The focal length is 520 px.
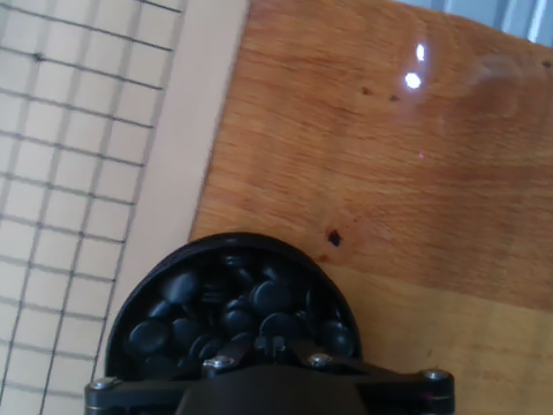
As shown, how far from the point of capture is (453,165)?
0.320 metres

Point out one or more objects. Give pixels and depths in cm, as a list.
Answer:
- stones [277, 326]: 27.0 cm

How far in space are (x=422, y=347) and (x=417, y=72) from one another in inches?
6.67

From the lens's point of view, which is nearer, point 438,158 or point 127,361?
point 127,361

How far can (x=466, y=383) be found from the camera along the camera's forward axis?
33.0 centimetres

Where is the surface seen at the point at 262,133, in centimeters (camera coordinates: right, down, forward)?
(-0.9, -4.4, 30.8)

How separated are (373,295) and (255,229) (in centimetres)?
8.4

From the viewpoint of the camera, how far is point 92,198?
0.301m

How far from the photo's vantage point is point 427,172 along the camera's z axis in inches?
12.52

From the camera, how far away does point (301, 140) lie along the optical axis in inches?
12.23

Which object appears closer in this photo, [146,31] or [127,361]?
[127,361]

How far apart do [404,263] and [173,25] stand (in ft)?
0.647

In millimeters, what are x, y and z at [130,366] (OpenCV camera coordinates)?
(-75, 81, 269)

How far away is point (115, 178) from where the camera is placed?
30.1cm

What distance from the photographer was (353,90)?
31.2 centimetres

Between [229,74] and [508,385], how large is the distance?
0.261 m

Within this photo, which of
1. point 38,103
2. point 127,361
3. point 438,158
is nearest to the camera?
point 127,361

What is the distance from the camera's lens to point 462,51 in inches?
12.47
